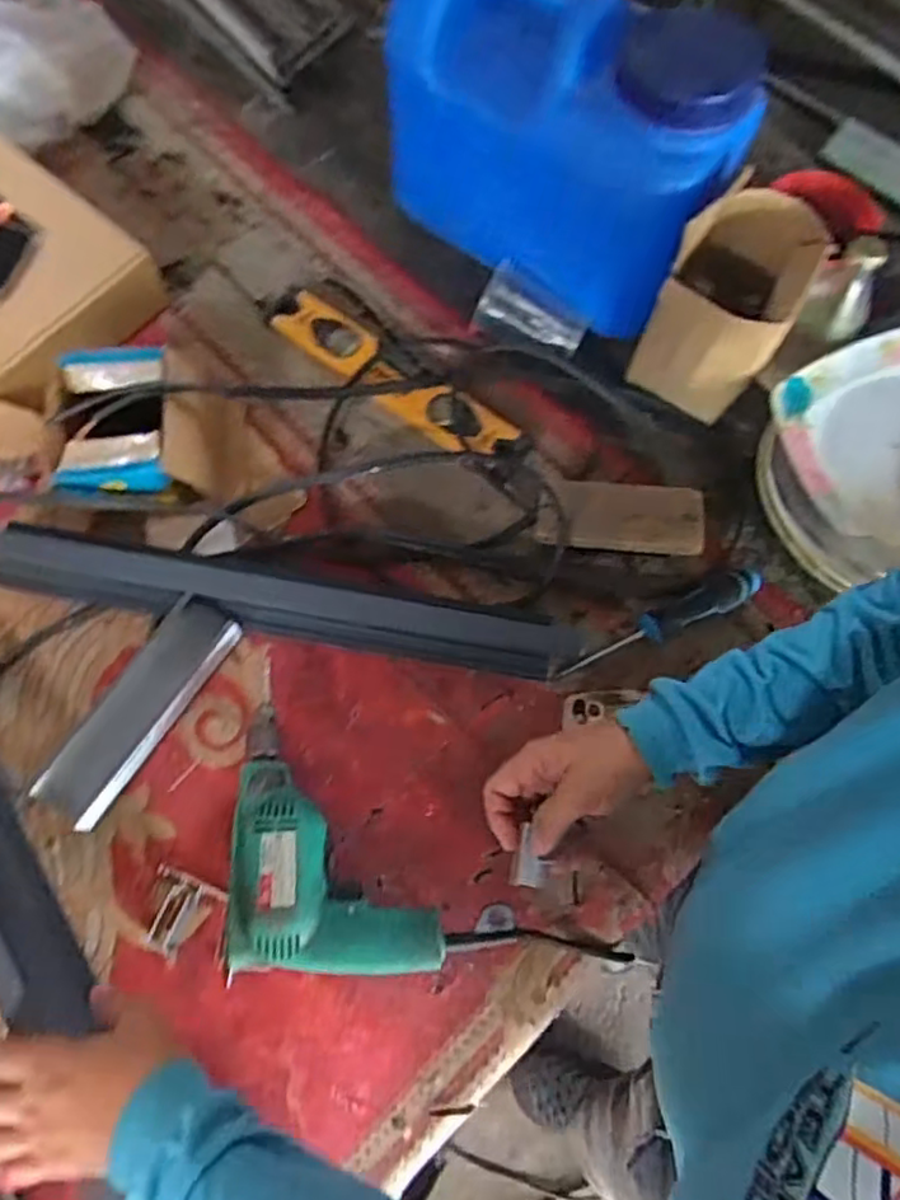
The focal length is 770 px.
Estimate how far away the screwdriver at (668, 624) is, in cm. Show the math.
Opposite edges: (552, 679), (760, 575)
Real size parallel to the image plane ≈ 20.2 cm
Apparent size = sqrt((760 - 552)^2 + (679 - 575)^2) = 233 px
Depth = focal length * real size / apparent size = 770 * 20.2 / 233 = 66.8 cm
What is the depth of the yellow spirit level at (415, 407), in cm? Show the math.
Opposite edges: (277, 300), (495, 450)
Real size parallel to the image plane ≈ 25.4 cm
Apparent size = sqrt((495 - 277)^2 + (450 - 300)^2) = 265 px
Depth = focal length * real size / apparent size = 770 * 25.4 / 265 = 73.8 cm
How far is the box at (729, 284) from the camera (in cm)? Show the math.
Opposite edges: (783, 192), (673, 407)
Real size parallel to the image plane ≈ 21.2 cm
Apparent size = sqrt((783 - 673)^2 + (407 - 192)^2) = 242 px
Depth = focal length * real size / apparent size = 770 * 21.2 / 242 = 67.5 cm
